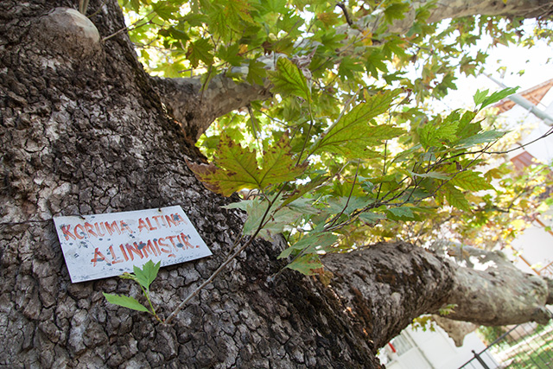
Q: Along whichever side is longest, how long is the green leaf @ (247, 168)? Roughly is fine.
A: End to end, the green leaf @ (247, 168) spans about 184 millimetres.
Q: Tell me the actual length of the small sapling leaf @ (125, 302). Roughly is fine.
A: End to end, the small sapling leaf @ (125, 302) spans about 87 millimetres.
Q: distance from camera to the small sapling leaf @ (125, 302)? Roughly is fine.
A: The camera sees the small sapling leaf @ (125, 302) at a depth of 638 millimetres.
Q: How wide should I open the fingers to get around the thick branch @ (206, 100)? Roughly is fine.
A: The estimated width of the thick branch @ (206, 100) is 259 millimetres.
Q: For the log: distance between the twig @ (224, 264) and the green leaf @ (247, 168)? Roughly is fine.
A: The Euclidean distance from the twig @ (224, 264) to the green leaf @ (247, 168) measures 208 millimetres.
